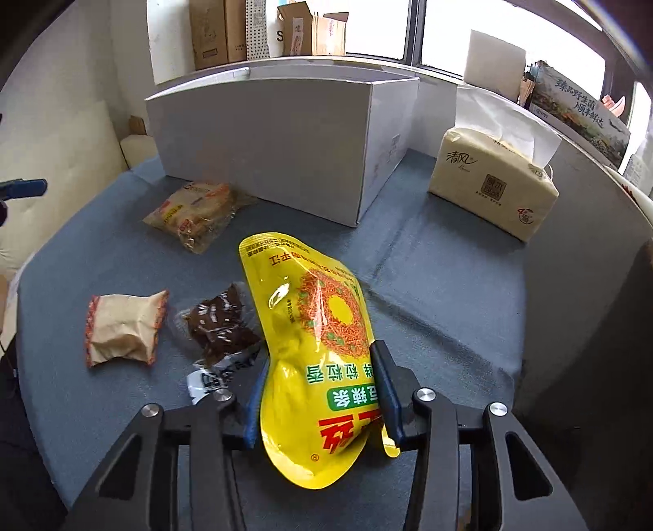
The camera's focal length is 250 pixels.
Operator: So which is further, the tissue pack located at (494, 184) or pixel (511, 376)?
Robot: It would be the tissue pack located at (494, 184).
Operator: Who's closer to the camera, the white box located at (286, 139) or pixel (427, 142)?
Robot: It looks like the white box located at (286, 139) is nearer.
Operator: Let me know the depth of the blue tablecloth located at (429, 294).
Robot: The depth is 169mm.
